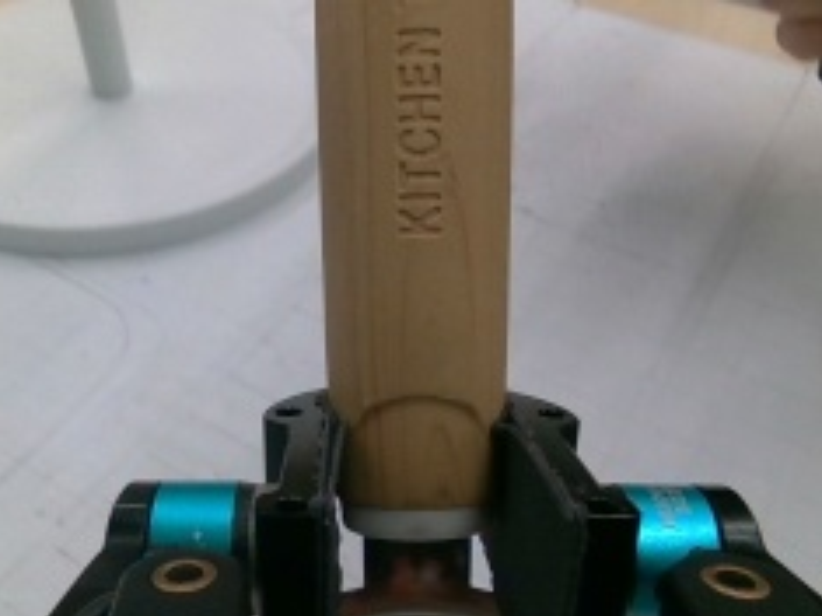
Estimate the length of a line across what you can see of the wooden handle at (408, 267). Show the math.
Actual span ~ 2.0 cm
Endpoints: (327, 267), (505, 267)
Span in the image = 505 - 327 = 178 px
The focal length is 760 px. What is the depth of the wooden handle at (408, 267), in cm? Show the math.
Depth = focal length * actual span / span in the image = 760 * 2.0 / 178 = 8.5 cm
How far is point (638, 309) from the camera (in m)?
0.280
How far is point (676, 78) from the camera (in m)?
0.385
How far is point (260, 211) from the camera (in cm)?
30.8
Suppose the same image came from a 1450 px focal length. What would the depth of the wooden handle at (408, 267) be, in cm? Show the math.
Depth = focal length * actual span / span in the image = 1450 * 2.0 / 178 = 16.3 cm
